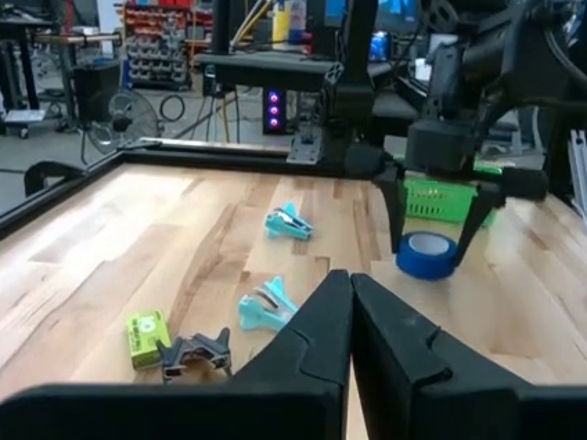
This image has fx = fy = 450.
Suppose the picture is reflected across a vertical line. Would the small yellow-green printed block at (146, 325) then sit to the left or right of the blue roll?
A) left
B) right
B
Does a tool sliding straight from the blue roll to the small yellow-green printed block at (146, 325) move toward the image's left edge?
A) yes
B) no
A
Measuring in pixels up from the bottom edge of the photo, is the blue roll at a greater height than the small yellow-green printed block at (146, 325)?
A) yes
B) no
A
